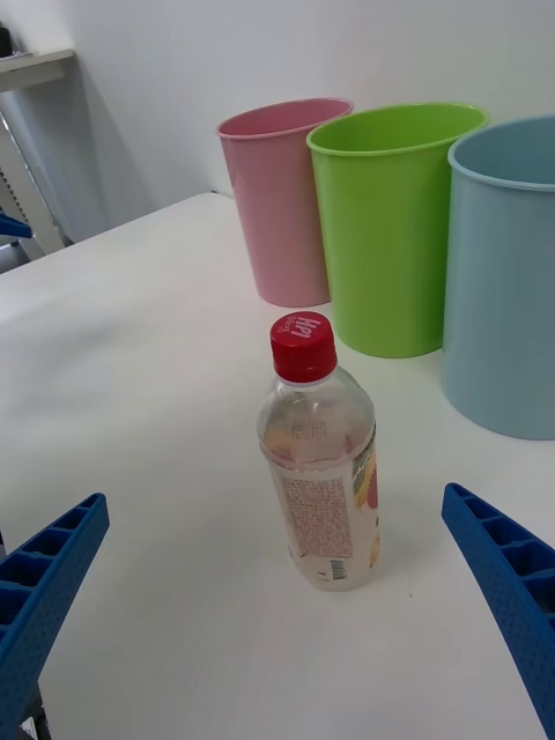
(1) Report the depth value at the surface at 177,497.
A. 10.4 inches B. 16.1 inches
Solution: B. 16.1 inches
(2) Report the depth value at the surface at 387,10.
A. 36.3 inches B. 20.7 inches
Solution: B. 20.7 inches
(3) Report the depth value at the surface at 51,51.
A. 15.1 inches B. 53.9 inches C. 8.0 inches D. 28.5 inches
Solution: B. 53.9 inches
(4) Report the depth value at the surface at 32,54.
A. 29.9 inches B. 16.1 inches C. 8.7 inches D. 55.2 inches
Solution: D. 55.2 inches
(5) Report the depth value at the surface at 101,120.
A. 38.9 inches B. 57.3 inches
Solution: B. 57.3 inches
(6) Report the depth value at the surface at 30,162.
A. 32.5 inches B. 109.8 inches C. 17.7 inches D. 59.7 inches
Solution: B. 109.8 inches
